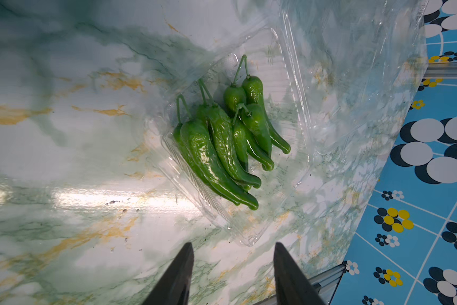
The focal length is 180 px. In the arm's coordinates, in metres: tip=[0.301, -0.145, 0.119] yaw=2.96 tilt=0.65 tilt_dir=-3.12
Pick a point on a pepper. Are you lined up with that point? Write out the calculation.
Pepper: pixel (252, 84)
Where the gripper would land if lowered straight down: (163, 175)
Offset right in the picture ~ 0.092 m
Offset up in the picture ~ 0.079 m
Picture right, in the arm's axes = (cos(yaw), sin(yaw)) = (cos(2.96), sin(2.96)) = (-0.984, 0.181)
Picture up, in the arm's axes = (-sin(yaw), cos(yaw)) = (-0.181, -0.984)
Move = offset right * picture right + offset up * picture up = 0.092 * (-0.984, 0.181) + 0.079 * (-0.181, -0.984) = (-0.105, -0.061) m
Goal = tip + move = (0.301, -0.145) + (-0.105, -0.061) = (0.196, -0.206) m
Length of the move = sqrt((-0.105)**2 + (-0.061)**2) = 0.121 m
Lined up (within 0.02 m)? 0.121 >= 0.02, so no
